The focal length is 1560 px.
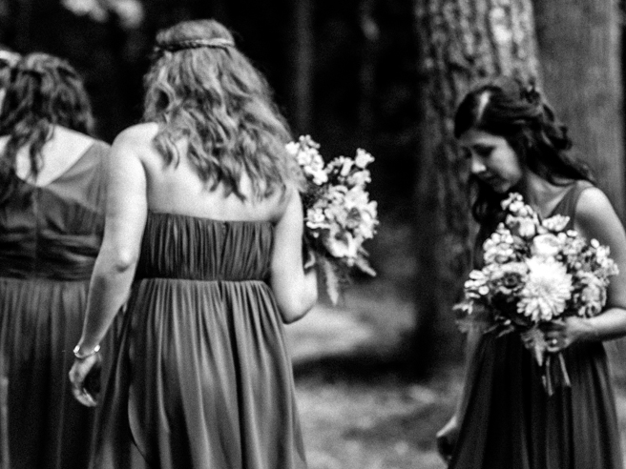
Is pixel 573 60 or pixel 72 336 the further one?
pixel 573 60

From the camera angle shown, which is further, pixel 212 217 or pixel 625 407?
pixel 625 407

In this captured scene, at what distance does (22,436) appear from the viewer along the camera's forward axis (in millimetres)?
6148

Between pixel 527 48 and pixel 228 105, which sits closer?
pixel 228 105

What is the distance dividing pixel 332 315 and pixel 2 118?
43.5ft

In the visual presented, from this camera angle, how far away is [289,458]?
513cm

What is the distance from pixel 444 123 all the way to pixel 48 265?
7.65 feet

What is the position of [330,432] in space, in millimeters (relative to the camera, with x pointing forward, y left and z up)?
(12874, -146, -1637)

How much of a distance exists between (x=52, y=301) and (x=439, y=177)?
236 centimetres

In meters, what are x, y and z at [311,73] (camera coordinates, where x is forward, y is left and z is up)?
(31.18, 0.03, 3.16)

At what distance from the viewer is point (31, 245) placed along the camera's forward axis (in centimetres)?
626

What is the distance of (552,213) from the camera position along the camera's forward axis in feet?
17.8

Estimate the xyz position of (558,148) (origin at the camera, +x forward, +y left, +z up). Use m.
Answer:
(5.43, -0.84, 0.29)

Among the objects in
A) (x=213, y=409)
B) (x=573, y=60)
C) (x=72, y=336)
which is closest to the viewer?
(x=213, y=409)

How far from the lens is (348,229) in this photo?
5675mm

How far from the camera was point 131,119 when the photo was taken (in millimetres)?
29250

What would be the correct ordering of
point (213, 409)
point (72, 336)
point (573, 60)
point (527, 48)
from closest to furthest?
point (213, 409), point (72, 336), point (527, 48), point (573, 60)

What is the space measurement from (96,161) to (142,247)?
1.29 metres

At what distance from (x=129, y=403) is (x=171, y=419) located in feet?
0.48

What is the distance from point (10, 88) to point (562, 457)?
2.63 metres

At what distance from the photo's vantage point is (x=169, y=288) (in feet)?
16.7

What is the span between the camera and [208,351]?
503cm

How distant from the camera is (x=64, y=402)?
241 inches
